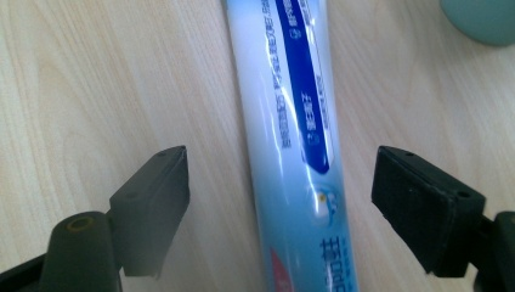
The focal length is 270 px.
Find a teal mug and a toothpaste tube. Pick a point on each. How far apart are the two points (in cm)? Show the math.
Teal mug: pixel (481, 17), depth ≈ 13.3 cm
Toothpaste tube: pixel (279, 33), depth ≈ 10.7 cm
Offset across the image ≈ 10.7 cm
Depth offset = 13.3 - 10.7 = 2.6 cm
Straight-line distance = √(offset across the image² + depth offset²) = √(10.7² + 2.6²) = 11.0 cm
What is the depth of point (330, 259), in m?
0.097
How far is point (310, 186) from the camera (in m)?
0.101
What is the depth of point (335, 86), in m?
0.139
